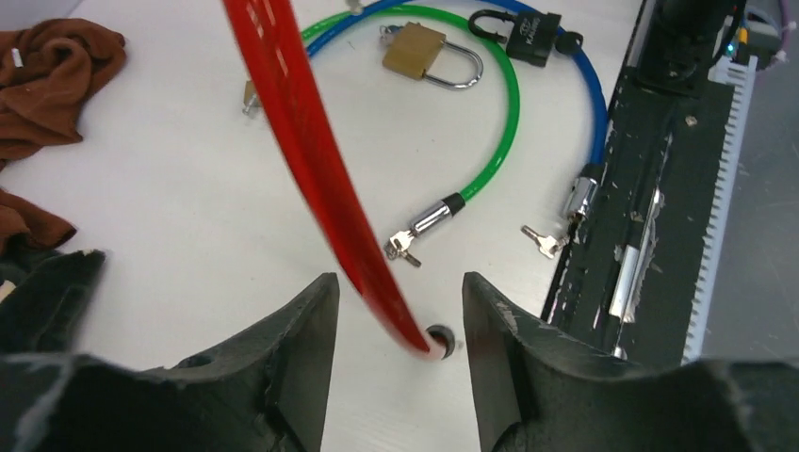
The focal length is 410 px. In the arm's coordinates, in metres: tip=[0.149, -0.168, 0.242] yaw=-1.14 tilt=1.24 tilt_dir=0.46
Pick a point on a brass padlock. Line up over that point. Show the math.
Brass padlock: pixel (415, 42)
Going straight down, the gripper lands at: (426, 338)
Error right in the picture ≈ -0.005 m
Error up in the picture ≈ 0.332 m
Picture right, in the arm's axes = (cos(yaw), sin(yaw)) = (cos(-1.14), sin(-1.14)) = (0.418, -0.909)
Picture up, in the arm's axes = (-sin(yaw), cos(yaw)) = (0.909, 0.418)
Move = error right × picture right + error up × picture up = -0.005 × (0.418, -0.909) + 0.332 × (0.909, 0.418) = (0.300, 0.143) m
Target = tip + move = (0.149, -0.168) + (0.300, 0.143) = (0.449, -0.025) m
Length of the move = √(0.300² + 0.143²) = 0.332 m
Lined up to begin with (within 0.02 m)? 0.332 ≥ 0.02, so no
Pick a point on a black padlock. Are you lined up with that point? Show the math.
Black padlock: pixel (533, 38)
Going straight down, the gripper lands at: (426, 338)
Error right in the picture ≈ 0.128 m
Error up in the picture ≈ 0.317 m
Picture right, in the arm's axes = (cos(yaw), sin(yaw)) = (cos(-1.14), sin(-1.14)) = (0.418, -0.909)
Picture up, in the arm's axes = (-sin(yaw), cos(yaw)) = (0.909, 0.418)
Move = error right × picture right + error up × picture up = 0.128 × (0.418, -0.909) + 0.317 × (0.909, 0.418) = (0.342, 0.016) m
Target = tip + move = (0.149, -0.168) + (0.342, 0.016) = (0.491, -0.152) m
Length of the move = √(0.342² + 0.016²) = 0.342 m
Lined up (within 0.02 m)? 0.342 ≥ 0.02, so no
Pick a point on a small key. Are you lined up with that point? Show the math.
Small key: pixel (550, 245)
Going straight down, the gripper lands at: (426, 338)
Error right in the picture ≈ 0.121 m
Error up in the picture ≈ 0.084 m
Picture right, in the arm's axes = (cos(yaw), sin(yaw)) = (cos(-1.14), sin(-1.14)) = (0.418, -0.909)
Picture up, in the arm's axes = (-sin(yaw), cos(yaw)) = (0.909, 0.418)
Move = error right × picture right + error up × picture up = 0.121 × (0.418, -0.909) + 0.084 × (0.909, 0.418) = (0.127, -0.075) m
Target = tip + move = (0.149, -0.168) + (0.127, -0.075) = (0.276, -0.243) m
Length of the move = √(0.127² + (-0.075)²) = 0.147 m
Lined up (within 0.02 m)? 0.147 ≥ 0.02, so no
